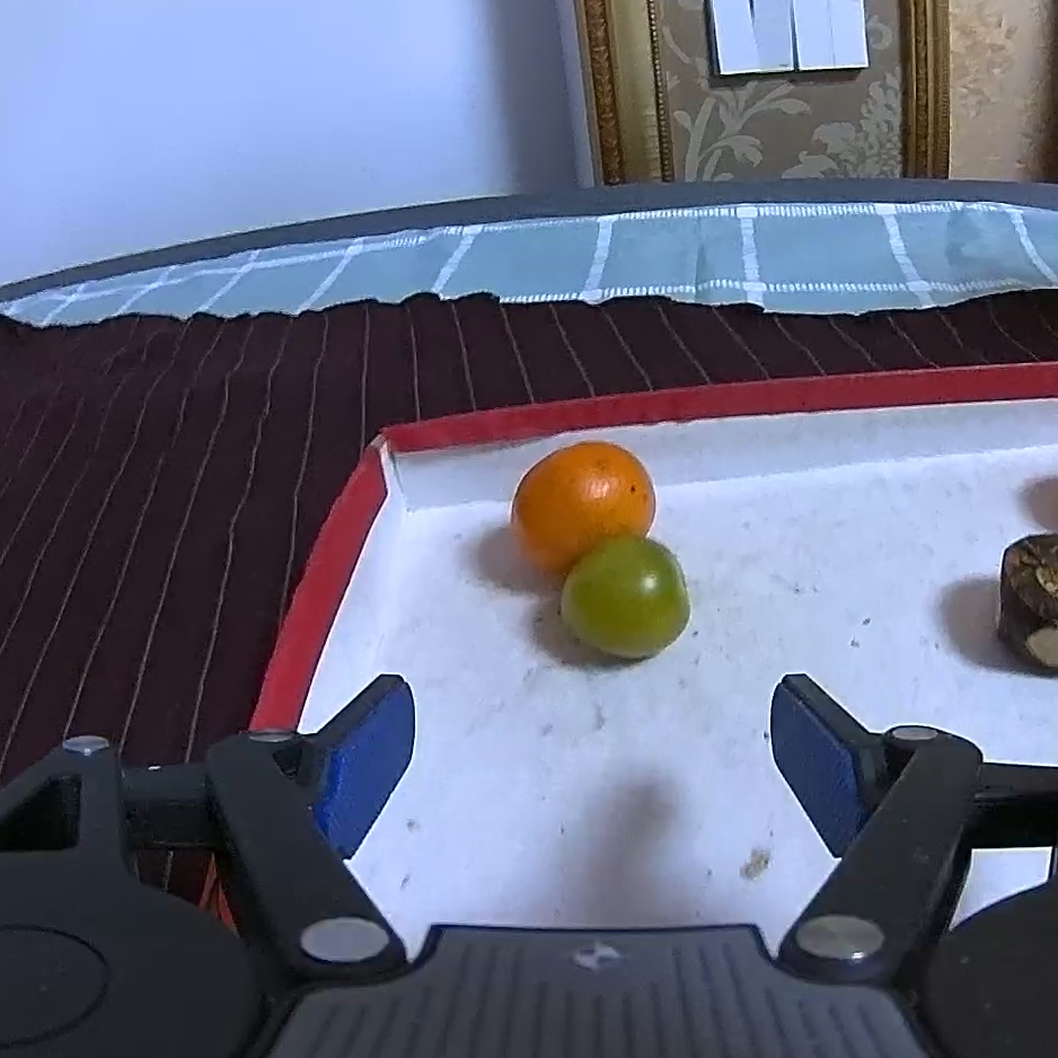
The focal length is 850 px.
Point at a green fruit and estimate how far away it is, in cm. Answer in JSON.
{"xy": [626, 598], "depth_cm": 21.8}
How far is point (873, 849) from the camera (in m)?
0.07
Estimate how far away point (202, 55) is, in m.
0.75
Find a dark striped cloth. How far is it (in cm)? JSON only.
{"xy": [95, 473], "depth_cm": 35.5}
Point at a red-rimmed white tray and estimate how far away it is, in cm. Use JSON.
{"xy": [333, 573], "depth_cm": 23.6}
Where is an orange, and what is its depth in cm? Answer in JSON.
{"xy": [583, 507], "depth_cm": 23.7}
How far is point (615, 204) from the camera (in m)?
0.57
